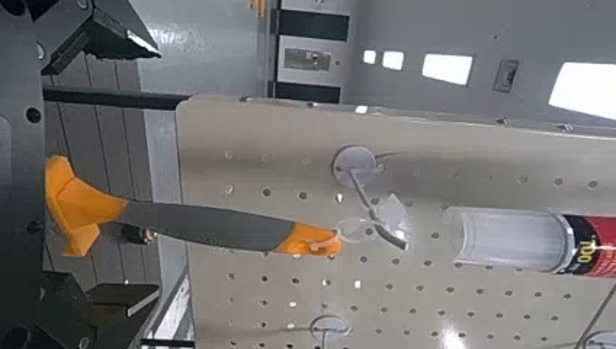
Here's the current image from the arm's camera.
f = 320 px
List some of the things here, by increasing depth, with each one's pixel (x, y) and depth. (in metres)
1. orange and gray scraper: [77, 208]; 0.150 m
2. clear plastic tube: [541, 242]; 0.159 m
3. beige pegboard: [259, 157]; 0.240 m

